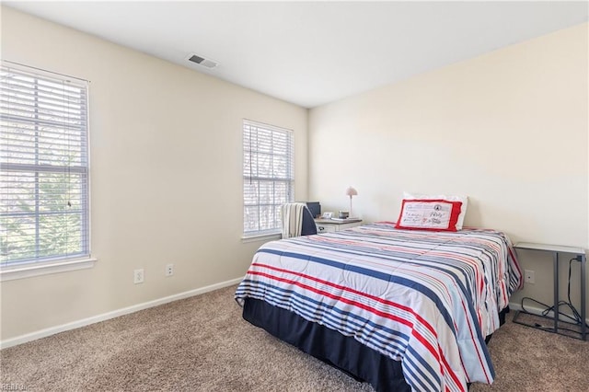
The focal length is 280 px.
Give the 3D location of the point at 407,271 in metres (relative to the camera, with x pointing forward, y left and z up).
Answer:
(1.41, -0.56, -0.38)

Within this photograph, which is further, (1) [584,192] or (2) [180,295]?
(2) [180,295]

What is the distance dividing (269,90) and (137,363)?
10.2 ft

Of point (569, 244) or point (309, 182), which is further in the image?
point (309, 182)

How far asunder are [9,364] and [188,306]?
121cm

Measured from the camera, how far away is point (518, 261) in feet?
8.52

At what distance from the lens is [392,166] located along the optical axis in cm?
345

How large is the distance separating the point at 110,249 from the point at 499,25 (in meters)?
3.74

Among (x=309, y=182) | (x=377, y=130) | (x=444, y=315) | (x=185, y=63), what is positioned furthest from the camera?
(x=309, y=182)

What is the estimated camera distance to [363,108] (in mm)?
3723

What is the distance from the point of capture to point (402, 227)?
2.85 metres

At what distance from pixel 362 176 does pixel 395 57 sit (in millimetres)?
1459

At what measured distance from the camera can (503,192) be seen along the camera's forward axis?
266cm

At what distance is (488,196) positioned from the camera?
2760mm

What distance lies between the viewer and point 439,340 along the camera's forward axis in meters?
1.18

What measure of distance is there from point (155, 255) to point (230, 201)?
1.00m

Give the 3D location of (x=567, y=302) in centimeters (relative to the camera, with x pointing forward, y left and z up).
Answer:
(238, -229, -89)

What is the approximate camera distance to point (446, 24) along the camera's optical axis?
2248 mm

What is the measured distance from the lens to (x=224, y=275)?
332cm

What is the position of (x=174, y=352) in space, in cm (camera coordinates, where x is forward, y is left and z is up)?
(192, 81, -106)

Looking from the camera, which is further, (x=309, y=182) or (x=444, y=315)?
(x=309, y=182)

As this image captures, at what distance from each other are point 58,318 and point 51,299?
168mm

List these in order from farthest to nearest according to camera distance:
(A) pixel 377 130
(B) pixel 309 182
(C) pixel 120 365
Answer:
(B) pixel 309 182, (A) pixel 377 130, (C) pixel 120 365
